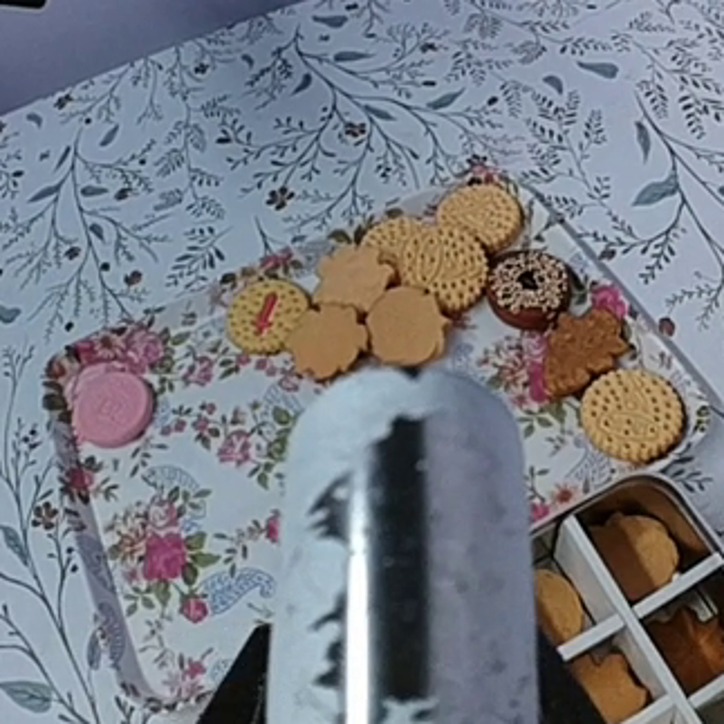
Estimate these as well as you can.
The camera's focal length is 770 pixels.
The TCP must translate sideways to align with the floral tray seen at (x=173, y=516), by 102 mm left.
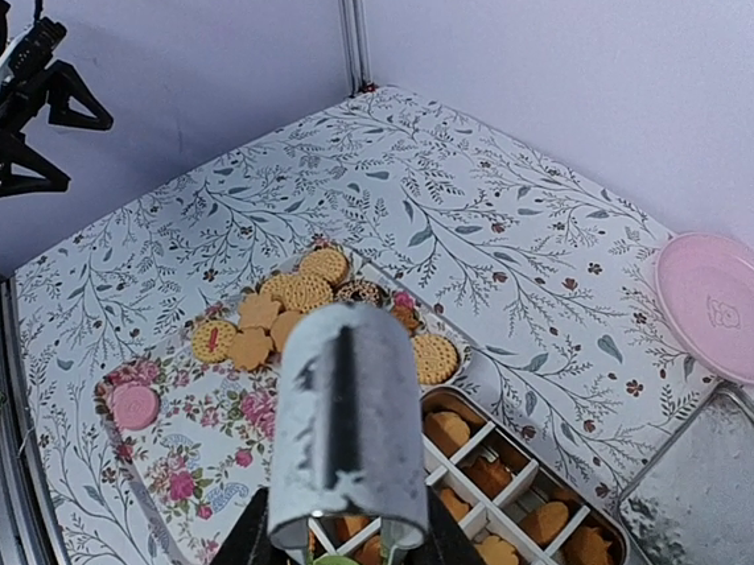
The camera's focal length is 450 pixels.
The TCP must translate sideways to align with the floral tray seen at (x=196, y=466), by 116 mm left.
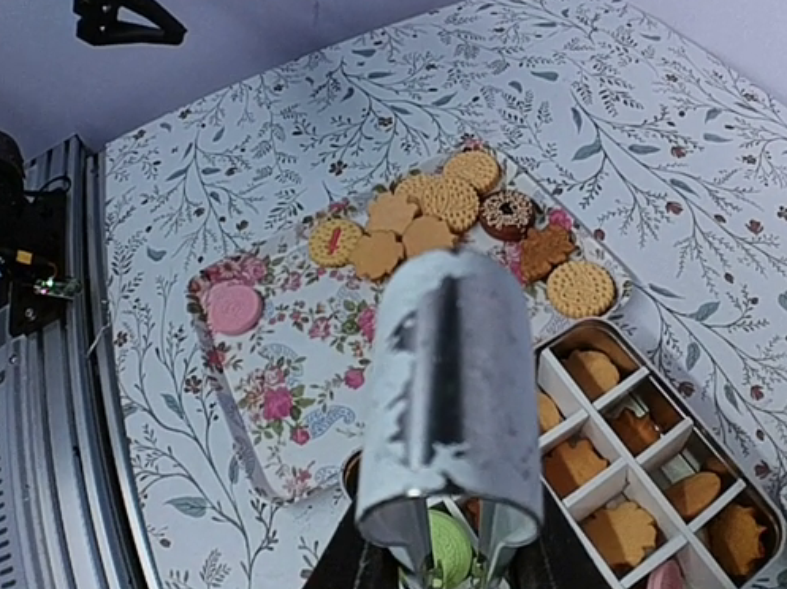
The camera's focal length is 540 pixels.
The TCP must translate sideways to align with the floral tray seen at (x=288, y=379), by 111 mm left.
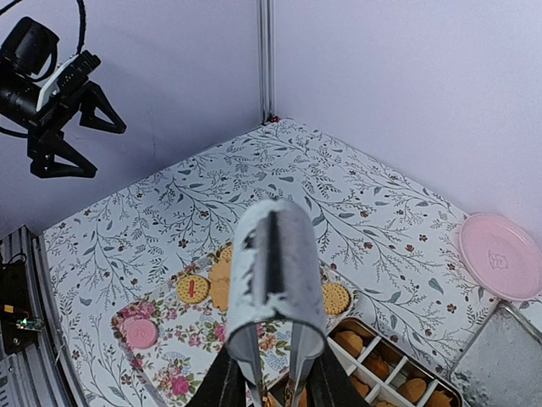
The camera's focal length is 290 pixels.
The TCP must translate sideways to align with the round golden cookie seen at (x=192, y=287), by 113 mm left.
